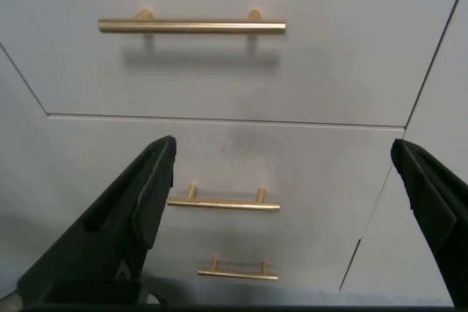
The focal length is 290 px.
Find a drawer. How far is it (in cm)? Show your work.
Pixel: (337, 73)
Edge pixels: (13, 60), (429, 60)
Size in pixels = 429 - 13 = 416 px
Real size: about 38.5 cm
Depth = focal length * real size / size in pixels = 290 * 38.5 / 416 = 26.8 cm
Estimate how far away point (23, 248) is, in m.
0.64
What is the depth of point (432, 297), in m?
0.67
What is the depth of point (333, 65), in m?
0.26
